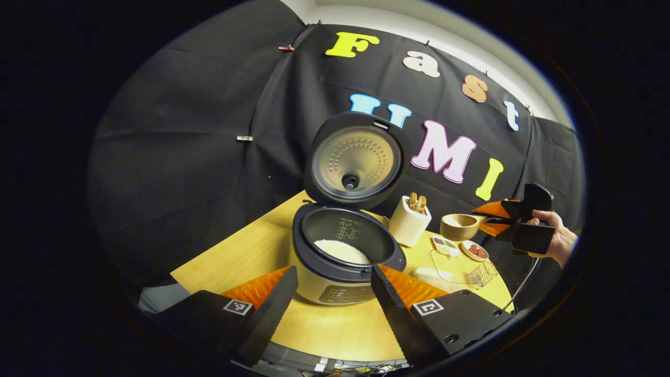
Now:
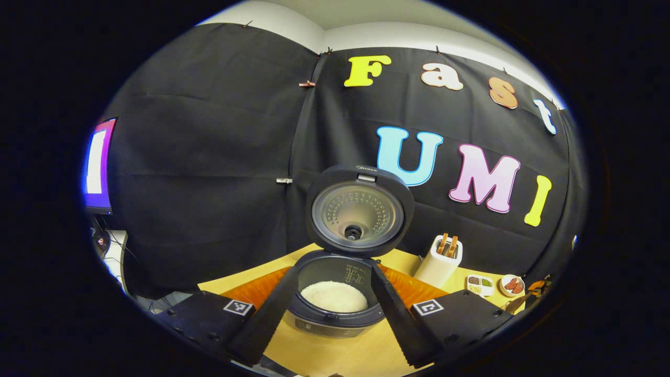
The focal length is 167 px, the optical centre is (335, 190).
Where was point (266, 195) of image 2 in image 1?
[224, 153]
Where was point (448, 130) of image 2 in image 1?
[417, 106]
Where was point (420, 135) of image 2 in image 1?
[390, 106]
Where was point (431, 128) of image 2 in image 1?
[402, 102]
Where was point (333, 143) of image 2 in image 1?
[303, 103]
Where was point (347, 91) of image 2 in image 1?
[327, 59]
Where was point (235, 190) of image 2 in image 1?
[195, 149]
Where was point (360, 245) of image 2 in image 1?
[354, 196]
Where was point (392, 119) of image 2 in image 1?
[367, 88]
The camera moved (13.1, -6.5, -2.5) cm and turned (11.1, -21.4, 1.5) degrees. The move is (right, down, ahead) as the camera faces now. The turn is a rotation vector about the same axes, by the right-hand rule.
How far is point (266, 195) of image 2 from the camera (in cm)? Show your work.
In image 1: (224, 153)
Lens distortion: too large to triangulate
Depth ~ 87.9 cm
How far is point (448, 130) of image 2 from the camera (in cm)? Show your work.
In image 1: (417, 106)
Lens distortion: too large to triangulate
Depth ~ 59.9 cm
